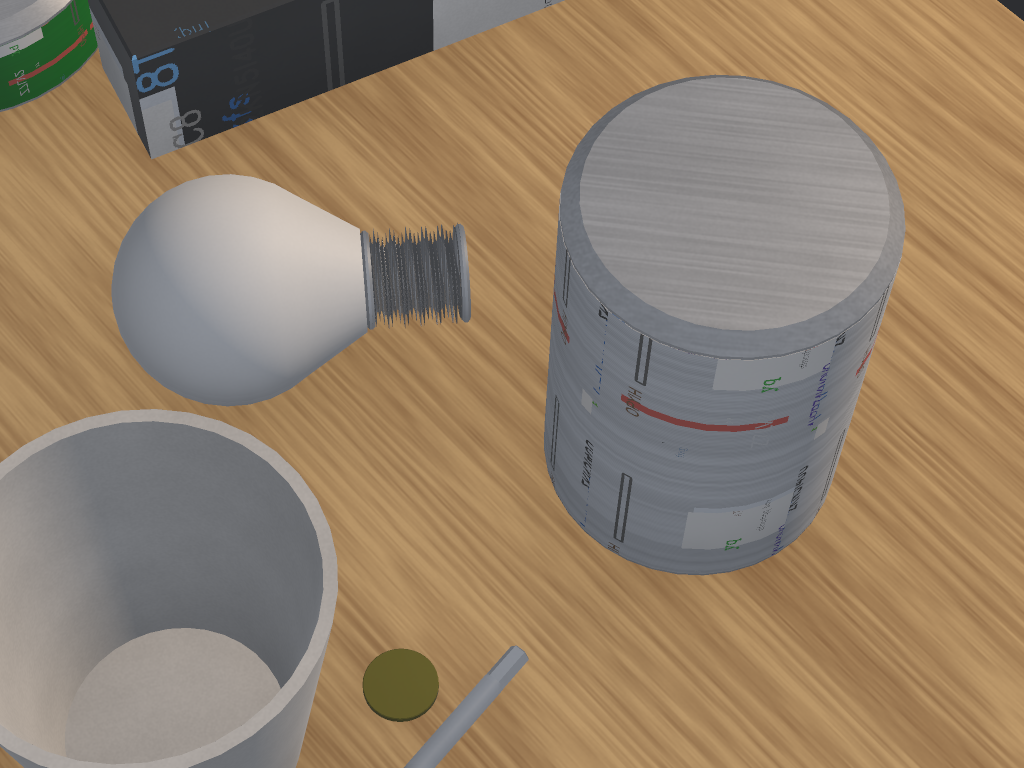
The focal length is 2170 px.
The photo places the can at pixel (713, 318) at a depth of 17.5 inches.
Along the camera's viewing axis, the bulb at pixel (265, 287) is 20.4 inches out.
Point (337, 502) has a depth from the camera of 21.5 inches.
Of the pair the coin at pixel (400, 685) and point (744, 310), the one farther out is the coin at pixel (400, 685).
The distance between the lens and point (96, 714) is 20.1 inches.
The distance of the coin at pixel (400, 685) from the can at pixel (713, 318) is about 5.2 inches.
